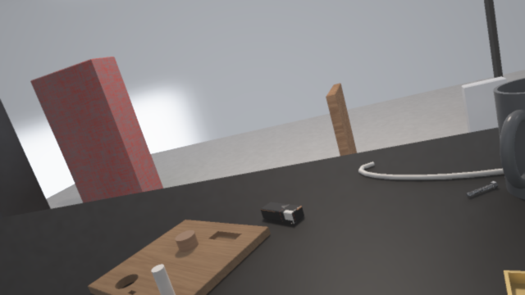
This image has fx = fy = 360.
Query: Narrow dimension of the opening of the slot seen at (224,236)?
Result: about 0.7 inches
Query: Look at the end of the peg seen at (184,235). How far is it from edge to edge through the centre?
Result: about 0.9 inches
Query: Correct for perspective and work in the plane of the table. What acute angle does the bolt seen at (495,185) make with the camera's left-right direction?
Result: about 12 degrees
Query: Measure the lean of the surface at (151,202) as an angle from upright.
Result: about 90 degrees
